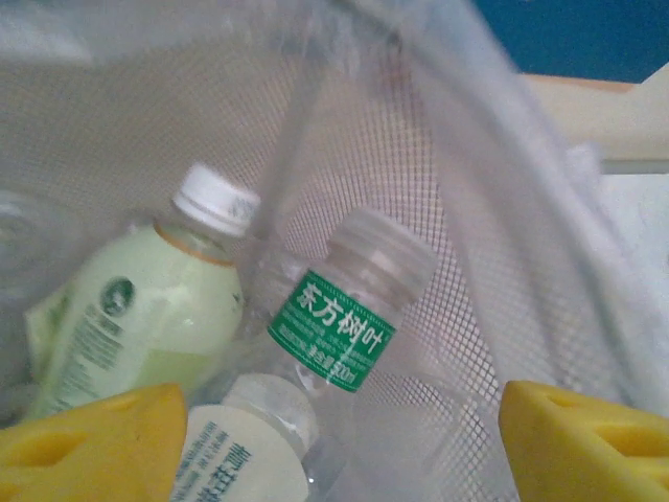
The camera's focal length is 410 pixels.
[request] Distance of the spot at pixel (261, 98) from camera < 10 centimetres?
1) Yes
2) No
[reply] 2) No
[request] Which one is farther, camera-wise: the spot at pixel (576, 348) or the spot at pixel (77, 416)?
1) the spot at pixel (77, 416)
2) the spot at pixel (576, 348)
[reply] 2) the spot at pixel (576, 348)
[request] Looking at this photo, would you say the spot at pixel (215, 137) is nearer to the camera than the spot at pixel (578, 377)?
1) Yes
2) No
[reply] 2) No
[request] Tell me the distance from the camera to the spot at pixel (119, 50).
1) 8.2 centimetres
2) 14.8 centimetres
3) 2.5 centimetres
4) 4.5 centimetres
[reply] 2) 14.8 centimetres
